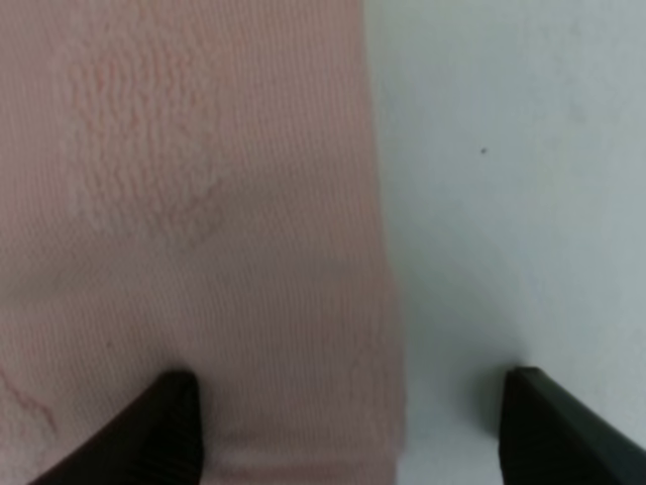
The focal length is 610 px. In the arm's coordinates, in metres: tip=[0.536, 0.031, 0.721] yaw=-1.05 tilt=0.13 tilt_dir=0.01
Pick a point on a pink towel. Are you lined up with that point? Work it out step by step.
Pink towel: at (201, 221)
Going straight down, the gripper lands at: (344, 392)
Gap right in the image ≈ -0.027 m
Gap up in the image ≈ 0.037 m
Image right, in the arm's axes = (cos(yaw), sin(yaw)) = (cos(-1.05), sin(-1.05)) = (0.498, -0.867)
Image up, in the arm's axes = (-sin(yaw), cos(yaw)) = (0.867, 0.498)
Move = gap right * image right + gap up * image up = -0.027 * (0.498, -0.867) + 0.037 * (0.867, 0.498) = (0.019, 0.042) m
Goal = tip + move = (0.536, 0.031) + (0.019, 0.042) = (0.555, 0.073) m
Distance to move = sqrt(0.019^2 + 0.042^2) = 0.046 m
Lined up (within 0.02 m)? 0.046 >= 0.02, so no
